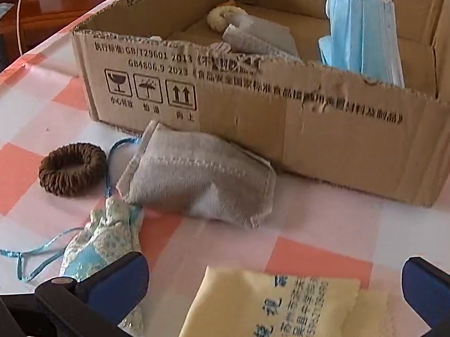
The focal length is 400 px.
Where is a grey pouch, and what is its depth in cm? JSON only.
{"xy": [197, 174], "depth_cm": 21.6}
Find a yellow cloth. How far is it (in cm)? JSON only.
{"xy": [250, 318], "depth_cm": 17.7}
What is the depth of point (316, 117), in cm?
21.4
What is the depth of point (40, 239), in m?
0.202
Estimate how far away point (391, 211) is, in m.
0.240
